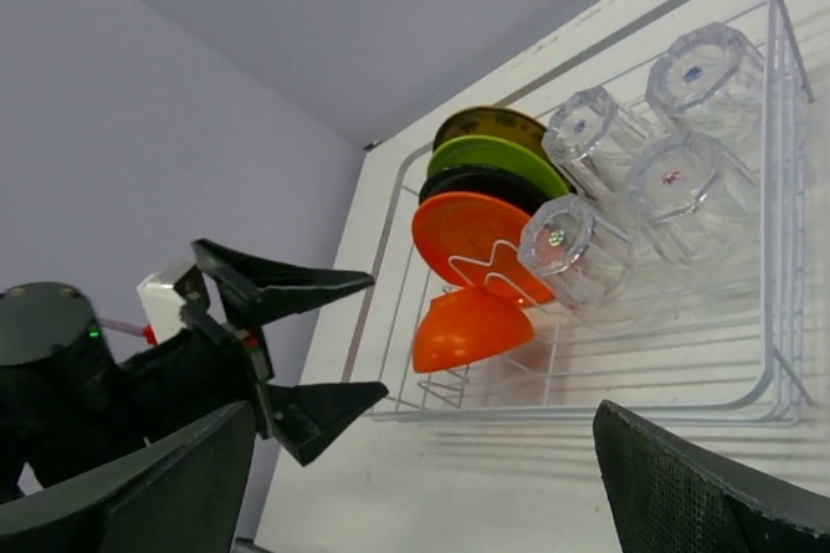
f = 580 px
The horizontal direction the black plate at [487, 180] must move in the image to reach the dish rack at [723, 364] is right.
Looking at the orange bowl at [470, 325] and the orange plate at [461, 224], the one lying farther from the gripper's fingertips is the orange plate.
To line up with the green plate at [470, 149], the gripper should sidestep right.
